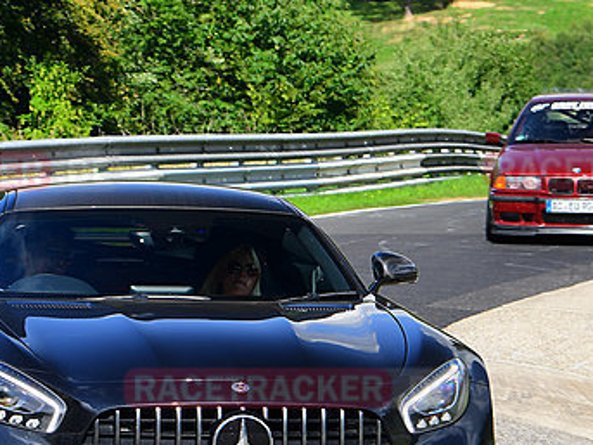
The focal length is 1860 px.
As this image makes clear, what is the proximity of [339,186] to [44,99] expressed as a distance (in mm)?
8700

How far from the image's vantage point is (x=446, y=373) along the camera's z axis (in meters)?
6.43

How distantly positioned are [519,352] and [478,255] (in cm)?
600

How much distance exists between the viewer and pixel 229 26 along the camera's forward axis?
155 ft

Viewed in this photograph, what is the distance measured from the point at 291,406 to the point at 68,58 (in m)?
32.2

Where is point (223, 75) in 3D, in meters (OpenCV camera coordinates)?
(-1.84, -3.72, 47.17)

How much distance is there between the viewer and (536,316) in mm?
14450

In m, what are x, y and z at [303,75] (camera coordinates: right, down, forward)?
(0.17, -3.67, 46.55)

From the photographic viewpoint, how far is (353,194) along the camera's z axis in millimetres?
31202

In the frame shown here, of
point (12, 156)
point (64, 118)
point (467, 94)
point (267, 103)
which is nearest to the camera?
point (12, 156)

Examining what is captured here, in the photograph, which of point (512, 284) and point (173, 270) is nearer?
point (173, 270)

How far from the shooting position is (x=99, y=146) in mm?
22979

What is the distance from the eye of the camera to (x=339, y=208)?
91.0 feet

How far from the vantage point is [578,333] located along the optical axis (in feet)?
45.4

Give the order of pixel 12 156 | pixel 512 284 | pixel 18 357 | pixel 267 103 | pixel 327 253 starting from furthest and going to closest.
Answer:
pixel 267 103, pixel 12 156, pixel 512 284, pixel 327 253, pixel 18 357

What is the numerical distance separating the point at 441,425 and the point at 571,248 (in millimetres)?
13982

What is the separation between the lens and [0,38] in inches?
1359

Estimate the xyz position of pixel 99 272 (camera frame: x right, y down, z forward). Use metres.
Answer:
(-0.76, 0.19, 7.16)

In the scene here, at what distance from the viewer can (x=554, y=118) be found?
21.1m

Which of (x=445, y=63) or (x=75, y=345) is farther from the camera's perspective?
(x=445, y=63)

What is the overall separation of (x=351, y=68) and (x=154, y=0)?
5.88m

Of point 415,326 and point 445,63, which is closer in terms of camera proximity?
point 415,326

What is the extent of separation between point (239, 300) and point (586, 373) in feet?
19.5
